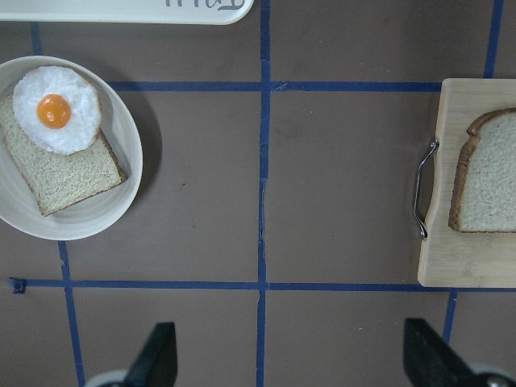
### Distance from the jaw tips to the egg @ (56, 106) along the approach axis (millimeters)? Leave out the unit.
236

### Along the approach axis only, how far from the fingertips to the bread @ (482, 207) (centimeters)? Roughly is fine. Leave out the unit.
25

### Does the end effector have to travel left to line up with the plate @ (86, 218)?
Yes

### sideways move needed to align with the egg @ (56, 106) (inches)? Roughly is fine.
left 9

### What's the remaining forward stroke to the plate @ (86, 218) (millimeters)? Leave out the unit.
276

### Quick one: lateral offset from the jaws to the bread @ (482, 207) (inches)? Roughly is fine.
right 9

